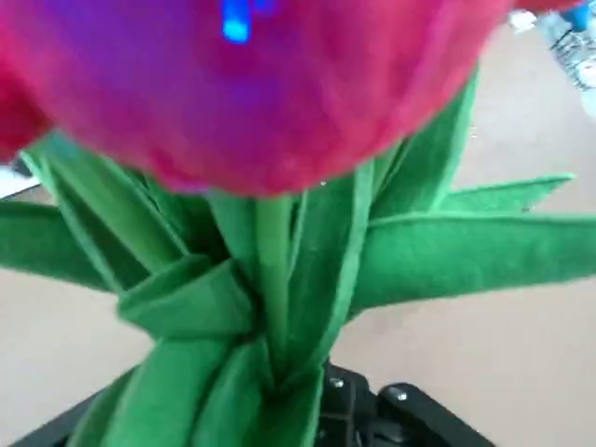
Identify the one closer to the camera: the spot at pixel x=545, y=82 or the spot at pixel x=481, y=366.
The spot at pixel x=481, y=366 is closer.
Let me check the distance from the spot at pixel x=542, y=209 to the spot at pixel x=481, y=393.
roughly 0.389 m
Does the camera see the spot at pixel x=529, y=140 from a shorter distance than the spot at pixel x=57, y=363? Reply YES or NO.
NO
